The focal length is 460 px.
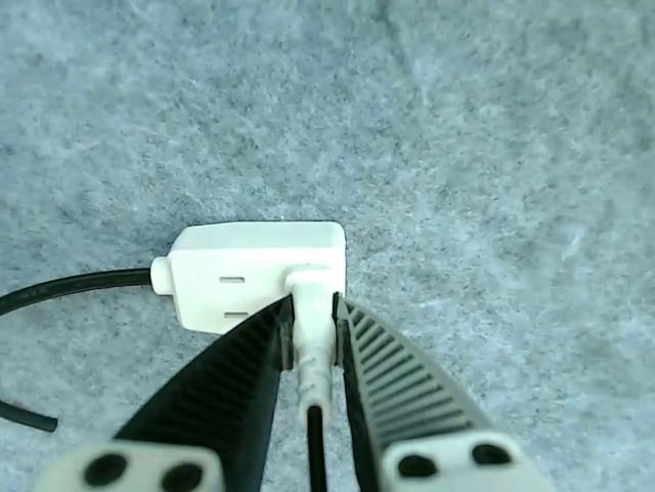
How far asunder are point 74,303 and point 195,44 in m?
0.086

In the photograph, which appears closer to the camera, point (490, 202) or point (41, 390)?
point (490, 202)

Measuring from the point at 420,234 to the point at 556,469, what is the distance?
0.093 m

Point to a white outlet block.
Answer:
(236,270)

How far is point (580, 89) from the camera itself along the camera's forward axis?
90 millimetres

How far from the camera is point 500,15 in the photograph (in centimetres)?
8.6

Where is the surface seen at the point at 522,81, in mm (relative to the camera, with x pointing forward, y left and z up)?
(91, -38, 32)

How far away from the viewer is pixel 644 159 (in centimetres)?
9.5

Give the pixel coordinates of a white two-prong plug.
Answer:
[310, 291]

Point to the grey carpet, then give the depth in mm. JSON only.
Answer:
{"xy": [492, 154], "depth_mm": 98}

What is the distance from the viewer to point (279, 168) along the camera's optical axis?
0.106 meters

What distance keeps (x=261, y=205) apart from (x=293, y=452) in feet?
0.303

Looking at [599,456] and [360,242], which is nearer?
[360,242]

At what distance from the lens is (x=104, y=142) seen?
4.30 inches

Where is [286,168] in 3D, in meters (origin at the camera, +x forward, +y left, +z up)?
(0.106, 0.010, 0.018)

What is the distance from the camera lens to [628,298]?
0.364 ft

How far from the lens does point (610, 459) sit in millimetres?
138

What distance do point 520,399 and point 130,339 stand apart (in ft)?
0.380

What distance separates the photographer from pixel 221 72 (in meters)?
0.097

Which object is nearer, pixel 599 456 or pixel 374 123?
pixel 374 123
